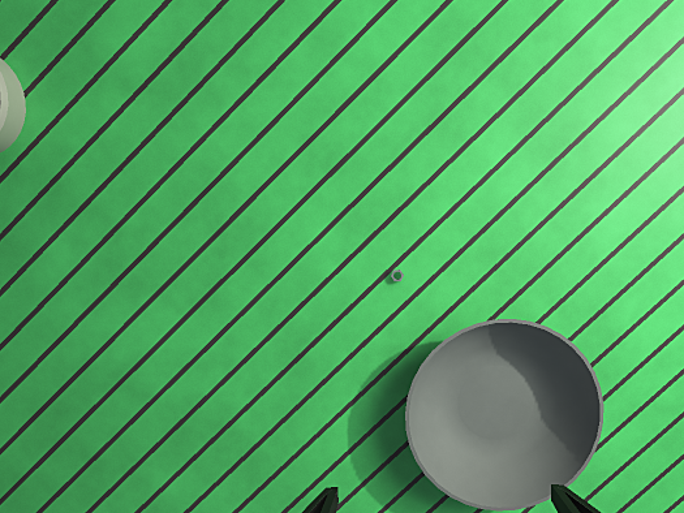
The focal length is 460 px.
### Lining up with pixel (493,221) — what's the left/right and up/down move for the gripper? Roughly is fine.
Adjust 62 mm right and 107 mm up.

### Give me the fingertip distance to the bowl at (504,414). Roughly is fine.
About 285 mm.

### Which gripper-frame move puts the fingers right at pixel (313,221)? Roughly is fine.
The move is 93 mm left, 106 mm up and 263 mm forward.

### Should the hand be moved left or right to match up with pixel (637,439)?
It's right for pixel (637,439).

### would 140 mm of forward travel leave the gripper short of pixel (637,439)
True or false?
true

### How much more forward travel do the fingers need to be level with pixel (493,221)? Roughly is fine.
266 mm forward.

